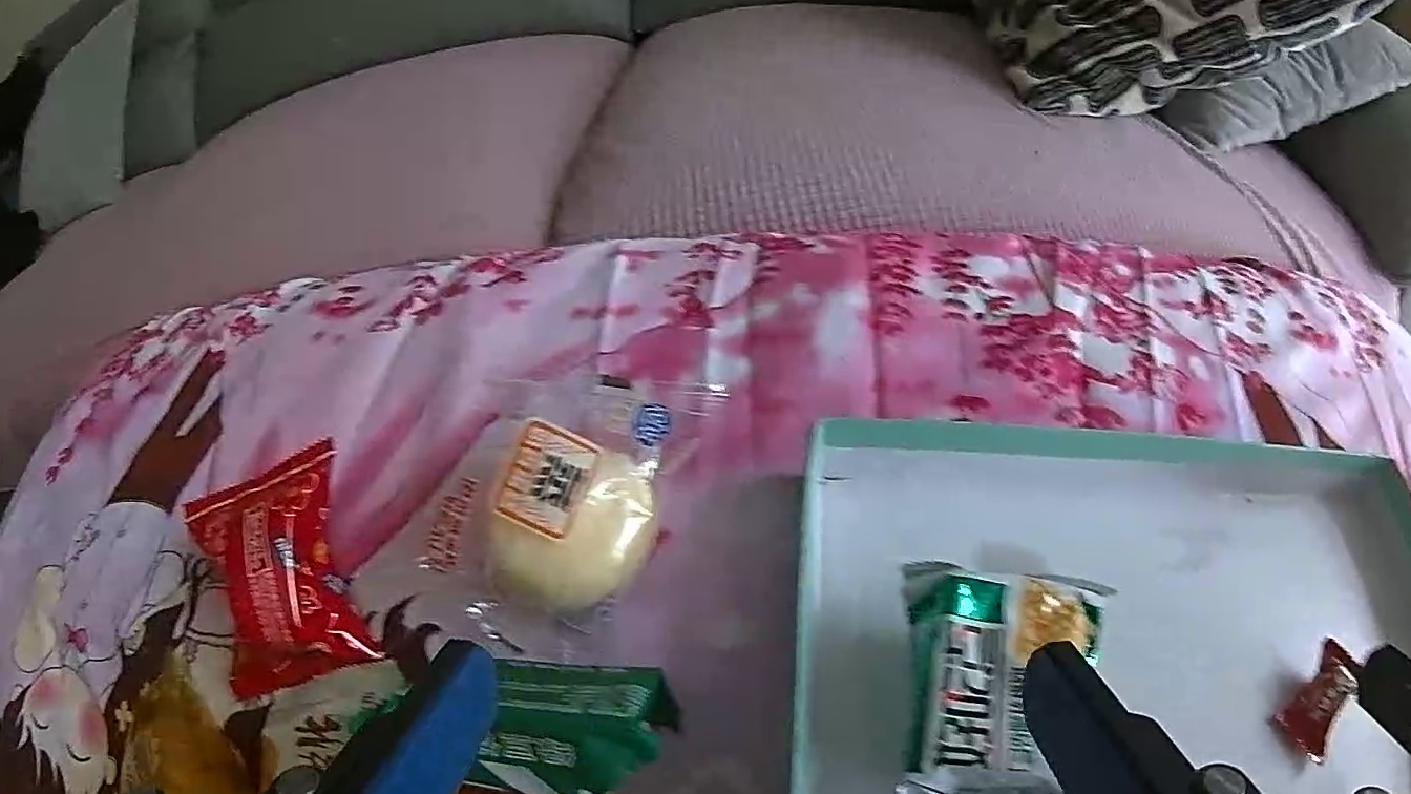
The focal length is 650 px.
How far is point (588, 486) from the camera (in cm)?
18.5
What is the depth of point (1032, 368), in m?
0.264
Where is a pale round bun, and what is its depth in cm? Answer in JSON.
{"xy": [568, 575], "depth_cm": 18.1}
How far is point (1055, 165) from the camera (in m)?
0.380
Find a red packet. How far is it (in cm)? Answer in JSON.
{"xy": [259, 531], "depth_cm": 17.0}
